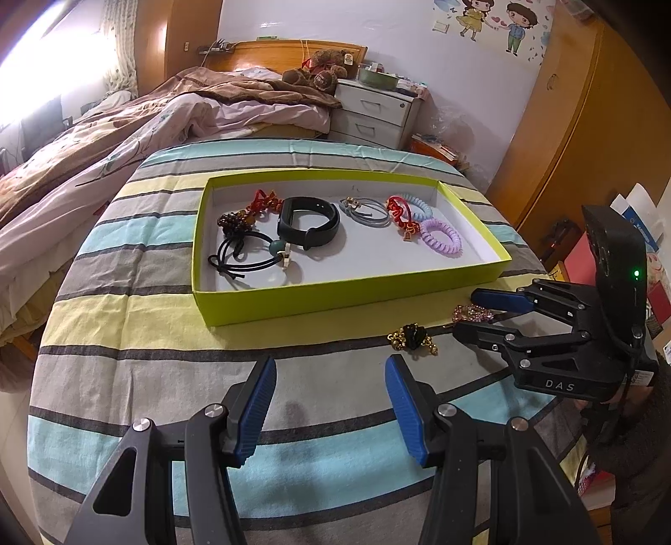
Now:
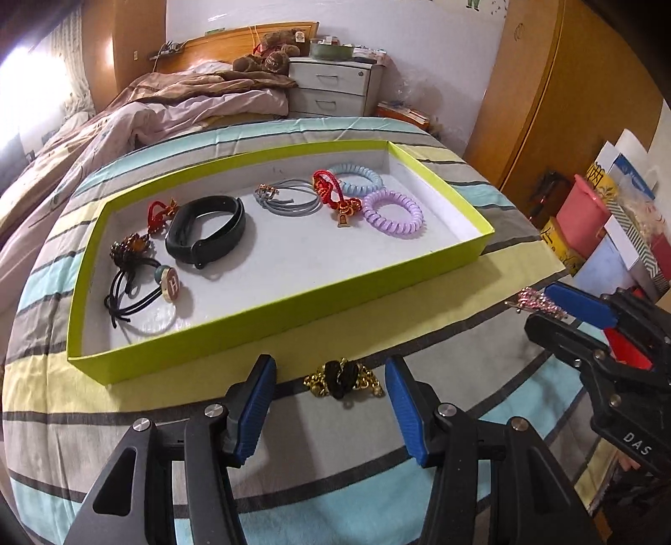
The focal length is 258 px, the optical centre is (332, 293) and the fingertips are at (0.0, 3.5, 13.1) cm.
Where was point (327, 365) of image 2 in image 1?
[405, 327]
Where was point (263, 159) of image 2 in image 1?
[346, 177]
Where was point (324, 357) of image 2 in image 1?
[399, 325]
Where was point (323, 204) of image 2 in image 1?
[393, 222]
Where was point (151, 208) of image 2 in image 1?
[257, 194]
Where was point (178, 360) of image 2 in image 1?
[287, 312]
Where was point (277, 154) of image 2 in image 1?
[356, 175]
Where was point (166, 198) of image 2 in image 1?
[267, 189]
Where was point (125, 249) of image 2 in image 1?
[241, 220]
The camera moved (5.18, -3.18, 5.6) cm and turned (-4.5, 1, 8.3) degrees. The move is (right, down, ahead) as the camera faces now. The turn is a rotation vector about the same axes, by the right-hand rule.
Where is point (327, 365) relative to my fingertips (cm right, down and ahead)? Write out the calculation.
Match in image 1: (405, 327)
Lens distortion: small
Without the rotation = (405, 327) rotated by (4.5, -1, -8.3) degrees = (402, 296)
Shift in x = 402 - 327 = 75 px
Pixels from centre = 402 - 332 = 70 px
Depth = (focal length * move right - pixels from centre * move ahead) / shift = (258 * 5.18 - 70 * 5.6) / 75 = (1336.44 - 392) / 75 = 944.44 / 75 = 12.6 cm
Right of the camera = (x - centre x) * depth / focal length = (327 - 332) * 12.6 / 258 = -0.2 cm
Down from the camera = (y - centre y) * depth / focal length = (365 - 293) * 12.6 / 258 = 3.5 cm
From the fingertips = (right, down, depth) - fingertips = (-0.2, 3.5, 12.6) - (0.0, 3.5, 13.1) = (-0.2, 0.0, -0.5) cm
If I closed now, would that point be between the fingertips? yes
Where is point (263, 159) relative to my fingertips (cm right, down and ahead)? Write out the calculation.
Match in image 1: (346, 177)
Lens distortion: too large to triangulate
Depth by eye: about 19.8 cm
Right of the camera: about -6.0 cm
Down from the camera: about -11.7 cm
From the fingertips = (right, down, depth) - fingertips = (-6.0, -11.7, 19.8) - (0.0, 3.5, 13.1) = (-6.0, -15.2, 6.7) cm
If I closed now, would that point be between the fingertips? no
